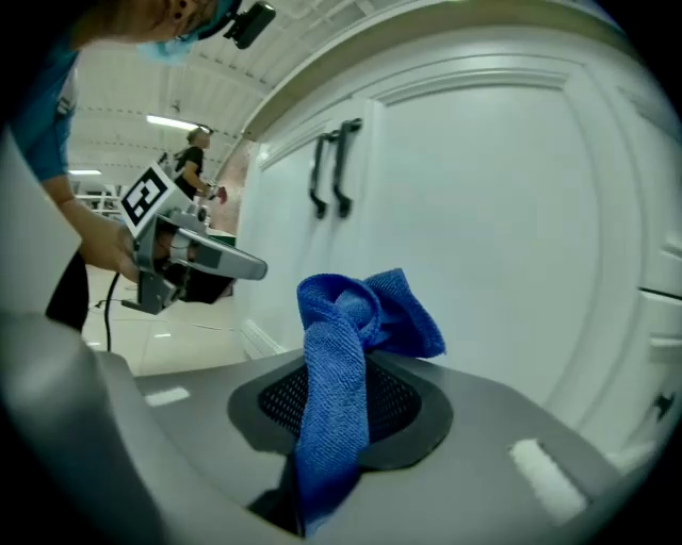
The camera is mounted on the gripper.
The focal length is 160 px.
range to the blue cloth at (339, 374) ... 3 inches
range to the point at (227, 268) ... 6 inches
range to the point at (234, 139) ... 105 inches
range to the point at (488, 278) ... 4 inches
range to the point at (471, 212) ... 4 inches
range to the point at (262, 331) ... 12 inches
